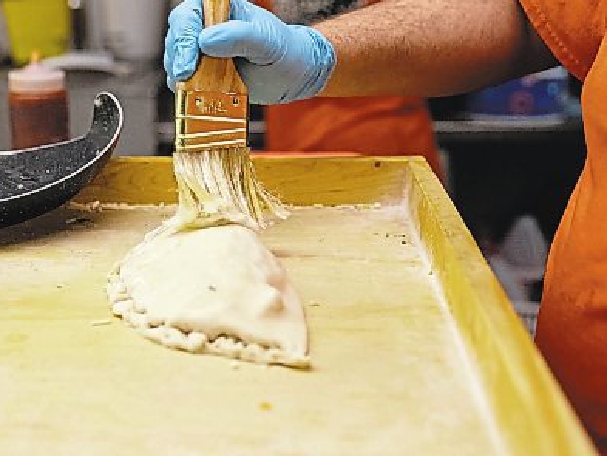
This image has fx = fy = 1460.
Camera distance of the white dough pastry at x=212, y=296, in m? Leave out the unit.
1.26
Looking at the red squeeze bottle at x=37, y=105, how wide is it, in m? Leave out the unit.
0.07
How much distance separates the camera from the blue latex glove at x=250, y=50, in m? Leave out the unit.
1.38
0.041 meters: is the blue latex glove at x=250, y=50 wider than that? True or false?
true
